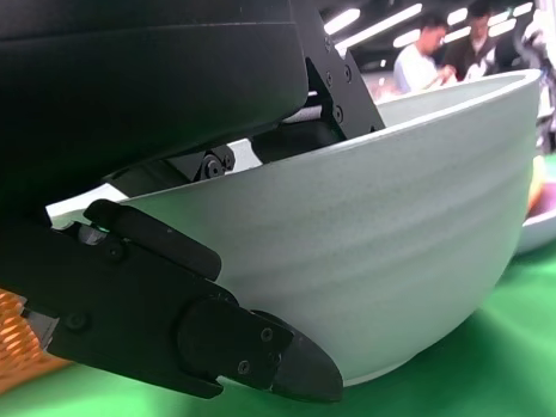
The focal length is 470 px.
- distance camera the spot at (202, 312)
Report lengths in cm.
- 10.7cm
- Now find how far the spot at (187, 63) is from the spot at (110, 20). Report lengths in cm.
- 1.3cm
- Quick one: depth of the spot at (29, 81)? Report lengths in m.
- 0.072m
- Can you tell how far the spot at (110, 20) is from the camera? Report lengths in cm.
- 7.8cm
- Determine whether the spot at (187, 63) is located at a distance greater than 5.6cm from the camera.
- Yes
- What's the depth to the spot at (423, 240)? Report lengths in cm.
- 13.6cm
